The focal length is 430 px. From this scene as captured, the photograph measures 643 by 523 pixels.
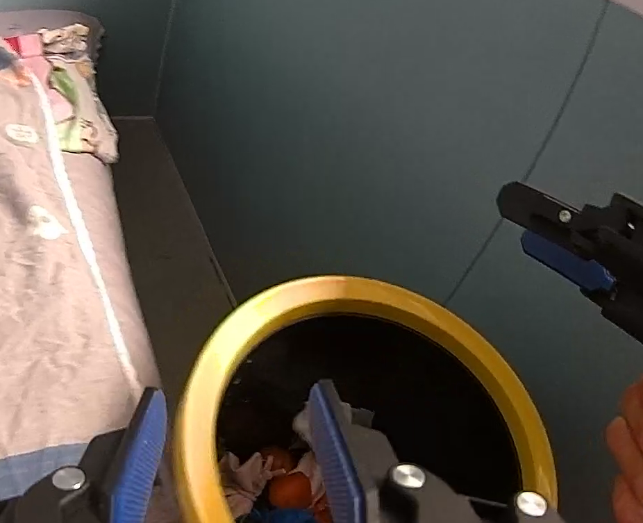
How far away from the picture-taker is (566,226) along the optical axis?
168 mm

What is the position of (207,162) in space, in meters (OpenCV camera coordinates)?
(-0.307, -0.279, 1.135)

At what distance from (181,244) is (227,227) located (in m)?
0.159

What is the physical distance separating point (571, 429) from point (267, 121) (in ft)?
2.463

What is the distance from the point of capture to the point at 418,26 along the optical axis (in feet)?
1.579

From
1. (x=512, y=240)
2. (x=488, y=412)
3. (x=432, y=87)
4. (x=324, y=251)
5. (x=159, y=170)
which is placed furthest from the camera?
(x=159, y=170)

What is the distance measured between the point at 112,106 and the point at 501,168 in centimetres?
158.5

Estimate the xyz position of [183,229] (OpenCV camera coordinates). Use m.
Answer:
(-0.383, -0.092, 1.152)

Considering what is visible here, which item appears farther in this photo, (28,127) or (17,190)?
(28,127)

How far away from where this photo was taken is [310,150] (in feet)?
2.351

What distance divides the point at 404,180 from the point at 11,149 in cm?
48.2

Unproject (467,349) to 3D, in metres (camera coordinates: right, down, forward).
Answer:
(0.123, 0.069, 0.335)

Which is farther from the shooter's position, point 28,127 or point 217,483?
point 28,127

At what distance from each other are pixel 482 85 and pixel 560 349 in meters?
0.282

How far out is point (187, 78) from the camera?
126.2 centimetres

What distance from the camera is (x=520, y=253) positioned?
1.339 ft

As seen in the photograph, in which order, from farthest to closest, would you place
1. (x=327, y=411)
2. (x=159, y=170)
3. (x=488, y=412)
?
(x=159, y=170) → (x=488, y=412) → (x=327, y=411)

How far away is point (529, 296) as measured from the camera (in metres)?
0.400

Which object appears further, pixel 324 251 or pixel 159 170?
pixel 159 170

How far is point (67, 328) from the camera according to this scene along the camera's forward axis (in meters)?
0.272

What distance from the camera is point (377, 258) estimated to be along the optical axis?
0.597m

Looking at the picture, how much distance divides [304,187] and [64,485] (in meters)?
0.699

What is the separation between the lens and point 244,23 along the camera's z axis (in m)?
0.881
